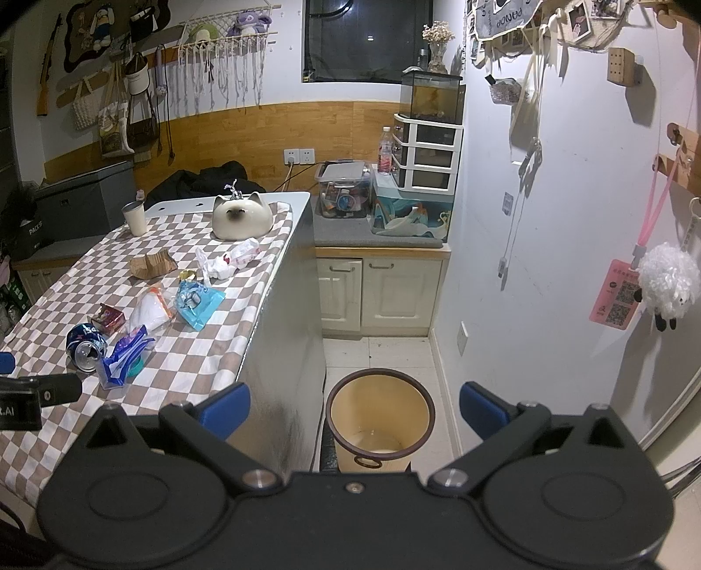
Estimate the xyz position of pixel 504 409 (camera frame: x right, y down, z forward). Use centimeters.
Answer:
(4.7, 3.4, 9.3)

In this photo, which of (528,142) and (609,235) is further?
(528,142)

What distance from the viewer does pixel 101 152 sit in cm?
145.6

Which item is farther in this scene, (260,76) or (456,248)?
(260,76)

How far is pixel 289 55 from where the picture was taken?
4.330ft

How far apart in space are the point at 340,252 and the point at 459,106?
0.763 meters

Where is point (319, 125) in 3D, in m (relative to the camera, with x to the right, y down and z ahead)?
(-0.210, -0.948, 1.549)

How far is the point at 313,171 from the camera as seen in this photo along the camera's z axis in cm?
168.6

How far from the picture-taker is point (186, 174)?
1423 mm

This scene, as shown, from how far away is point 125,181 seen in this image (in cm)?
151.8

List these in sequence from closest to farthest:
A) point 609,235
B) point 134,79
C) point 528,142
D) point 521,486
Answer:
1. point 521,486
2. point 609,235
3. point 528,142
4. point 134,79

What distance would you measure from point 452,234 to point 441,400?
702 mm

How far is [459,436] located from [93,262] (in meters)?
1.373

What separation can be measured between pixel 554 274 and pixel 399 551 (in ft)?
2.222

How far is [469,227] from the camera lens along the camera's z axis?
1.093 meters

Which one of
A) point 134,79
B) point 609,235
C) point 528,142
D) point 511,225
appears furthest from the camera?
point 134,79

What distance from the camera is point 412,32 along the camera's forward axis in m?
1.286

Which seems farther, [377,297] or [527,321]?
[377,297]

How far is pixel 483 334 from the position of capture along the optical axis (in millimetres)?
966

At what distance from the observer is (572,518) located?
3.7 centimetres

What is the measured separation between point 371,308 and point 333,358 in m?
0.292

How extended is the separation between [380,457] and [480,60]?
3.866 ft

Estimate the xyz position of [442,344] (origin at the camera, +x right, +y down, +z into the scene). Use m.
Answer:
(0.376, 0.184, 1.427)
